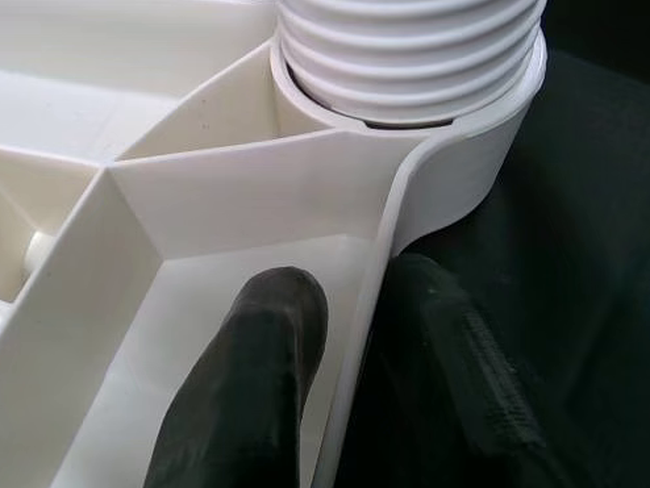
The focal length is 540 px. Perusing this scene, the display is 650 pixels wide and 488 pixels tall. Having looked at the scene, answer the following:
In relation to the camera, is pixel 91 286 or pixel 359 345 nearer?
pixel 359 345

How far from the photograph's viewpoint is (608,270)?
0.385 feet

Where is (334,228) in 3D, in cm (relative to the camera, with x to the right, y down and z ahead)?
(0.3, -0.4, 13.2)

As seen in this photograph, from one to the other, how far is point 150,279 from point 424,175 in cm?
8.1

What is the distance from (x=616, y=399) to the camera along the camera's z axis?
0.337ft

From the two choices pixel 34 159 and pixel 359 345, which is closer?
pixel 359 345

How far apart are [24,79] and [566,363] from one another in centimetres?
19.3

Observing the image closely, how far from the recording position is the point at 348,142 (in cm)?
9.9

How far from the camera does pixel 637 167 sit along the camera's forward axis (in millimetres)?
129

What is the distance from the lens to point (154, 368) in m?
0.126

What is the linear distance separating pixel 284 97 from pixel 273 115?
1.6cm

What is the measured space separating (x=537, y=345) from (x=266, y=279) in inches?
2.31

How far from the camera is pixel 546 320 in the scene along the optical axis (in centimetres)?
11.3

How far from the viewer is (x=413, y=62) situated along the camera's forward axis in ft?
0.279

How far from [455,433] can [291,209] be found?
68mm

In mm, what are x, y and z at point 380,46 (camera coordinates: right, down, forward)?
(9, -31, 83)

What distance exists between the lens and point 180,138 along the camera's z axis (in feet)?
0.428

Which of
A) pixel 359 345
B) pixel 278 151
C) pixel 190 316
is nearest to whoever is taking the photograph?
pixel 359 345

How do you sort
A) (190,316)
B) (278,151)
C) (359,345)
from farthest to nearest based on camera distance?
(190,316)
(278,151)
(359,345)

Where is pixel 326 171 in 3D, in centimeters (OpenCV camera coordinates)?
(0.1, -1.5, 10.8)

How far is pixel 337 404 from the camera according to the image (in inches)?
2.87

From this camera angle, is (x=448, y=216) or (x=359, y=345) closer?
(x=359, y=345)
